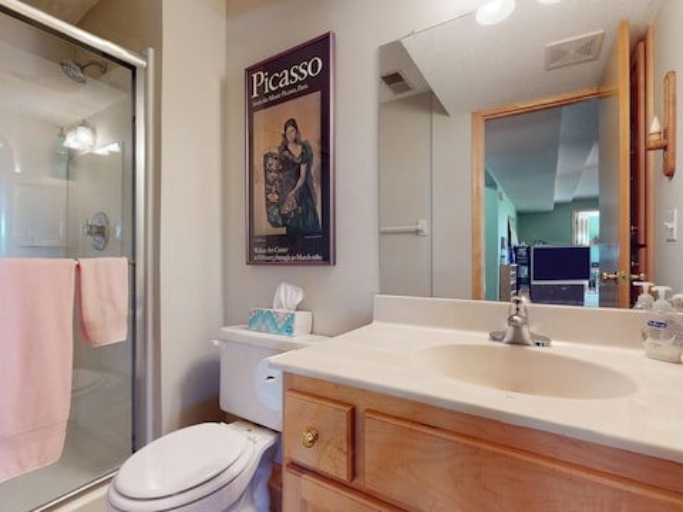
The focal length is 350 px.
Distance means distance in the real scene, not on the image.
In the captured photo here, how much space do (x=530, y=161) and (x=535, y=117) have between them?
123mm

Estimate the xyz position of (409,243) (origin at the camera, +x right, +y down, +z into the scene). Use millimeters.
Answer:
(228, -41, 1184)

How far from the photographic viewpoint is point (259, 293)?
1527mm

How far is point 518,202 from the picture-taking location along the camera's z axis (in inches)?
40.9

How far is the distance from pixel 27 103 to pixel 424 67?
1.72 m

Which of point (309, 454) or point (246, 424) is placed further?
point (246, 424)

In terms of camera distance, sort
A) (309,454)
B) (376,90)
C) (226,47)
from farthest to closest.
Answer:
(226,47) → (376,90) → (309,454)

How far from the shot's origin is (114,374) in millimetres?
1516

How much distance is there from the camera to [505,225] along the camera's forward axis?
3.46 ft

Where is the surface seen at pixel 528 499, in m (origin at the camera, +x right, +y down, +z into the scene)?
(0.26, 0.34, 0.49)

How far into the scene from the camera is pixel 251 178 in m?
1.51

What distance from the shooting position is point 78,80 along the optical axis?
5.10 ft

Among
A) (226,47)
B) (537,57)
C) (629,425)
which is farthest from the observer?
(226,47)

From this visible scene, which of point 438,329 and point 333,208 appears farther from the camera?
point 333,208

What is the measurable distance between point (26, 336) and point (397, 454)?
3.87 ft

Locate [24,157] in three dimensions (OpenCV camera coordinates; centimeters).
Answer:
(-141, -44, 156)

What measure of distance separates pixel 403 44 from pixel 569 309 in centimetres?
97

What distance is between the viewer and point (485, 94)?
107 cm

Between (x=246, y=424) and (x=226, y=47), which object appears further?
(x=226, y=47)

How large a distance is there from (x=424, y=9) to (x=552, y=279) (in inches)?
37.1

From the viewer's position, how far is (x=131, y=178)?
145 centimetres

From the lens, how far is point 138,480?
0.92 m

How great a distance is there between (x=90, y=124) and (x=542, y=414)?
1994mm
